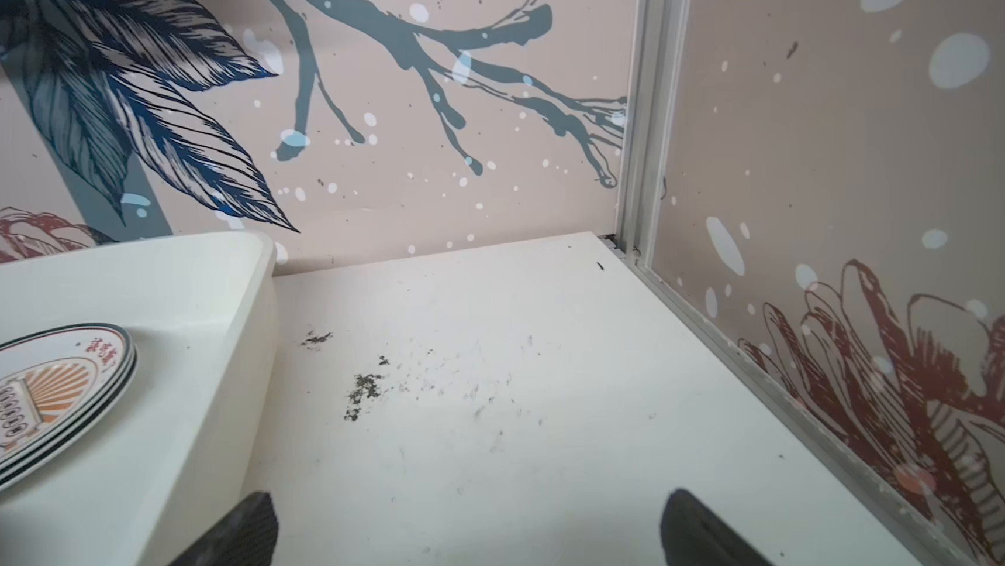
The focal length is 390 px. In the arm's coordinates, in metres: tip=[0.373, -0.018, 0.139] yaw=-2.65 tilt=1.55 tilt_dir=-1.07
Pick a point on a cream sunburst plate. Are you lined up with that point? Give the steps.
Cream sunburst plate: pixel (2, 386)
Spot straight below the gripper: below the image
Offset right in the image ≈ -0.393 m
Offset up in the image ≈ 0.182 m
Image right, in the arm's axes = (cos(yaw), sin(yaw)) = (cos(-2.65), sin(-2.65)) = (-0.882, -0.472)
Image up, in the arm's axes = (-sin(yaw), cos(yaw)) = (0.472, -0.882)
Move = offset right · image right + offset up · image up = -0.393 · (-0.882, -0.472) + 0.182 · (0.472, -0.882) = (0.433, 0.025) m
Target = tip + move = (0.373, -0.018) + (0.433, 0.025) = (0.806, 0.007) m
Length of the move = √(0.433² + 0.025²) = 0.434 m
Lined up (within 0.02 m)? 0.434 ≥ 0.02, so no
